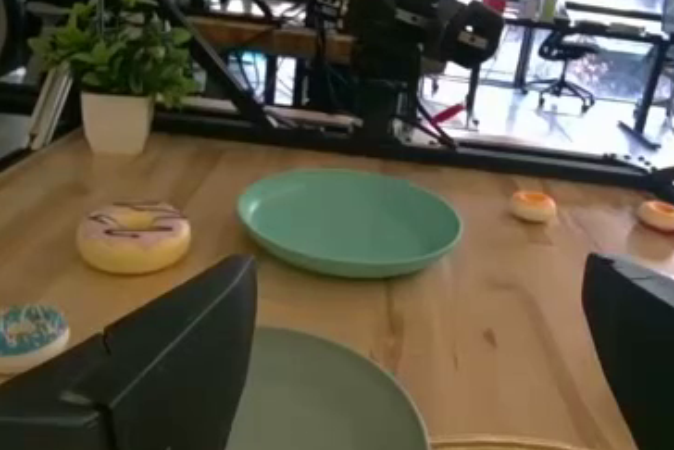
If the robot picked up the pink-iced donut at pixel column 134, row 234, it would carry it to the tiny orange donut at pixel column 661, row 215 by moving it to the right in the frame.
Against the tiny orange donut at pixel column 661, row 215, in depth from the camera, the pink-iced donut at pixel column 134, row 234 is closer.
